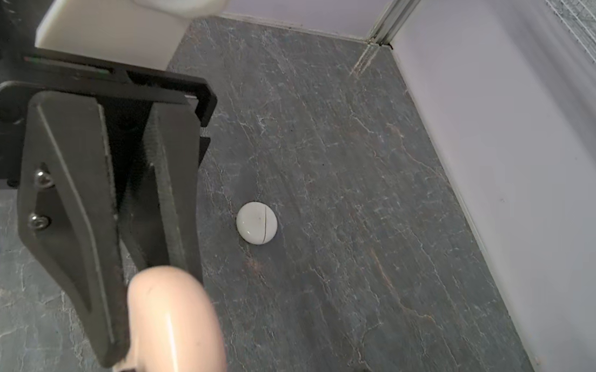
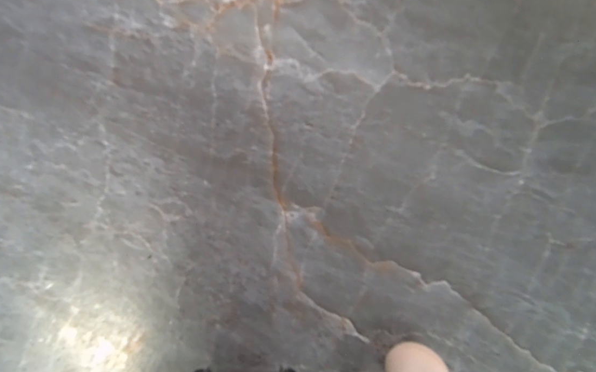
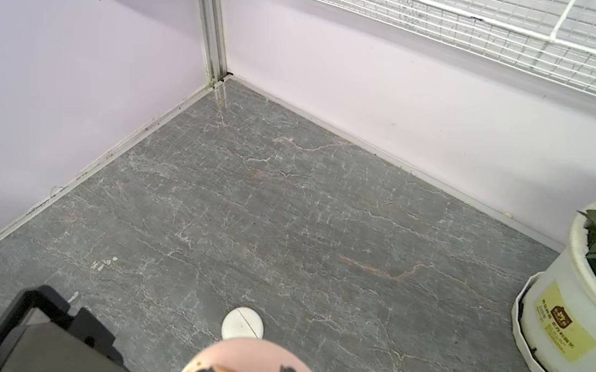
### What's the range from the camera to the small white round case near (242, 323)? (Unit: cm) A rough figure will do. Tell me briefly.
The depth is 43 cm.

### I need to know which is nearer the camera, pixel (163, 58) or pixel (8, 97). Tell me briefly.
It looks like pixel (8, 97) is nearer.

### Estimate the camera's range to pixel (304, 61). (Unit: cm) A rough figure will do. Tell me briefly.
Roughly 67 cm.

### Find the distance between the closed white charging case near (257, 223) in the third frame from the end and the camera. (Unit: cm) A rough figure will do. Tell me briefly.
It's 43 cm away.

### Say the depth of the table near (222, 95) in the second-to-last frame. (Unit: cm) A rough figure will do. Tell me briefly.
The depth is 9 cm.

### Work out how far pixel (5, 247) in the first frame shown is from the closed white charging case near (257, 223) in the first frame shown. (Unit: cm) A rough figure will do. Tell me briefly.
About 26 cm apart.

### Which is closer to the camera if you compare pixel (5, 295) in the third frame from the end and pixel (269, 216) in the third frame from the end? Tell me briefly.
Looks like pixel (5, 295) in the third frame from the end.

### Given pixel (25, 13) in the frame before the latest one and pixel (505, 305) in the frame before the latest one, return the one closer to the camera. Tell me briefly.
The nearer one is pixel (25, 13) in the frame before the latest one.

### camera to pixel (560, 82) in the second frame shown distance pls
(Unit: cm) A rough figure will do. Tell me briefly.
Its depth is about 10 cm.

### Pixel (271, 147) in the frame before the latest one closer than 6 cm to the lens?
No

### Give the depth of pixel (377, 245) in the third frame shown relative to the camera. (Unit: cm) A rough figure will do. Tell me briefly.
Somewhere near 53 cm.

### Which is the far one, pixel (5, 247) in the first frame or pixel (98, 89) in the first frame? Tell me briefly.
Pixel (5, 247) in the first frame sits farther back.

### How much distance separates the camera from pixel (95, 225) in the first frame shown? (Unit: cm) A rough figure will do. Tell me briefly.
Estimated at 10 cm.

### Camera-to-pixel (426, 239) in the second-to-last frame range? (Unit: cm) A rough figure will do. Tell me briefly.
Close to 10 cm.

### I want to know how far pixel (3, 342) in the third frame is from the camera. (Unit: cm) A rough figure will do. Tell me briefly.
Depth: 12 cm.

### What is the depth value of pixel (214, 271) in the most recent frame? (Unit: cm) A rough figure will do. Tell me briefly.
I'd say 49 cm.

